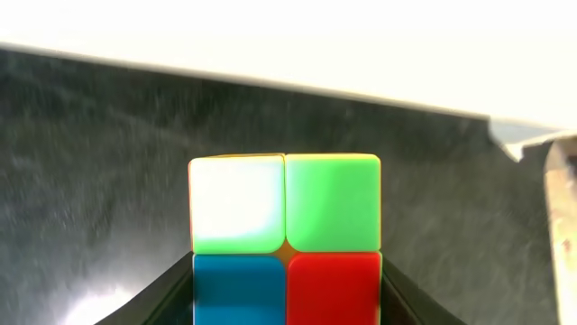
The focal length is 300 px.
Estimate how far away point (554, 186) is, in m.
0.313
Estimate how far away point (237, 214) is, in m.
0.085
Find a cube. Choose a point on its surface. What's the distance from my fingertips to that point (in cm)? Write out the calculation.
Where the fingertips would meet: at (287, 256), depth ≈ 9.9 cm
Cube: at (334, 180), depth ≈ 8.5 cm
Ahead = object depth − fingertip depth = 8.5 − 9.9 = -1.4 cm
Right of the fingertips ≈ 1.3 cm
Down from the fingertips ≈ -2.6 cm
Total distance = √(ahead² + right² + down²) = √((-1.4)² + 1.3² + (-2.6)²) = 3.2 cm
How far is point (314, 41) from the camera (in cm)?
19.6
